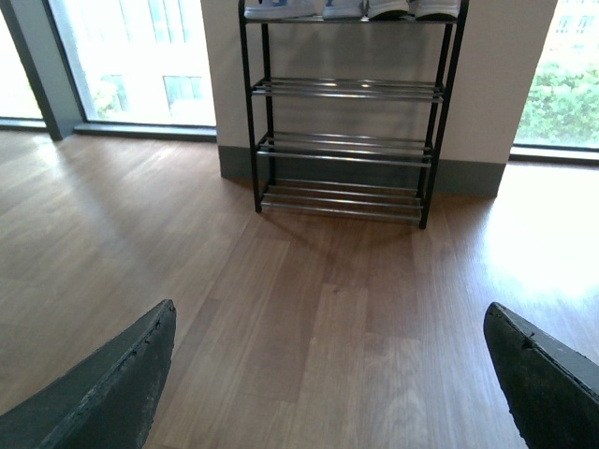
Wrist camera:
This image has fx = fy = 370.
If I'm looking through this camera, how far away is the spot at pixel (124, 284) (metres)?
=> I'd say 0.870 m.
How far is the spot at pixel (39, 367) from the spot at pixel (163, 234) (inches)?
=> ~17.5 in
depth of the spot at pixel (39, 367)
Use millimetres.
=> About 689 mm from the camera.
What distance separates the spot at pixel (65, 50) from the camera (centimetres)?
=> Looks like 158.6 cm.
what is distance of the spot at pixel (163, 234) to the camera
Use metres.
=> Maybe 1.045 m.
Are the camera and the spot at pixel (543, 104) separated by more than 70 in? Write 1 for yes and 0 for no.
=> 0
